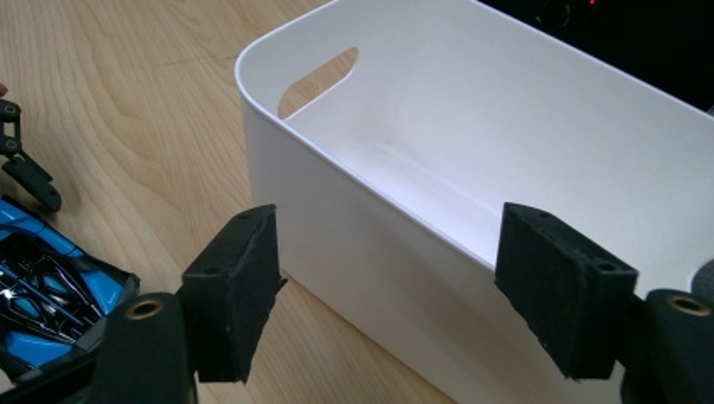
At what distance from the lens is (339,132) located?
31.6 centimetres

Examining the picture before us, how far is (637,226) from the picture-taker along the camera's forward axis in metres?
0.276

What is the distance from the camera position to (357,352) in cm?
24.3

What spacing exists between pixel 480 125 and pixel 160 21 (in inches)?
14.57

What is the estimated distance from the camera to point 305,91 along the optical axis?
1.273 ft

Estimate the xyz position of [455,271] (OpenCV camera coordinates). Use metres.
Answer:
(0.042, 0.030, 0.154)

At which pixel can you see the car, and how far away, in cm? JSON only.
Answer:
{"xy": [51, 285], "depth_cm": 20.5}

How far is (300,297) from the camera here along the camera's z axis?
25.7 cm

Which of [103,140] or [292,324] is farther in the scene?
[103,140]

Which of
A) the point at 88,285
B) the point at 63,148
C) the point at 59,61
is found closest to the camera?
the point at 88,285

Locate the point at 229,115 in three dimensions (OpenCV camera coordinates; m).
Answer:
(-0.120, -0.082, 0.347)

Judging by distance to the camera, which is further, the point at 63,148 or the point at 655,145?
the point at 63,148

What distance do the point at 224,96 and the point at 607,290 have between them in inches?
14.33

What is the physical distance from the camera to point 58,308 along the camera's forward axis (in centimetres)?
19.9

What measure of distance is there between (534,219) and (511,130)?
243 millimetres

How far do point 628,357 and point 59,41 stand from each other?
0.491 meters

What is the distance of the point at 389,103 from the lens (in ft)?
1.121

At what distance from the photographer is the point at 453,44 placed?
300 mm
